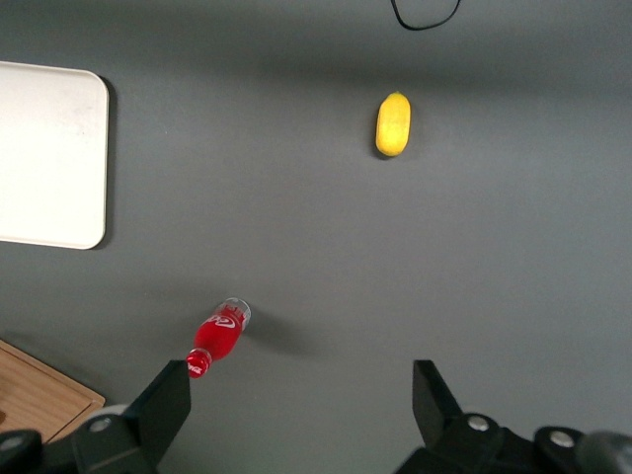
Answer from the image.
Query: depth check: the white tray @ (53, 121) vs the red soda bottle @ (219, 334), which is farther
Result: the white tray
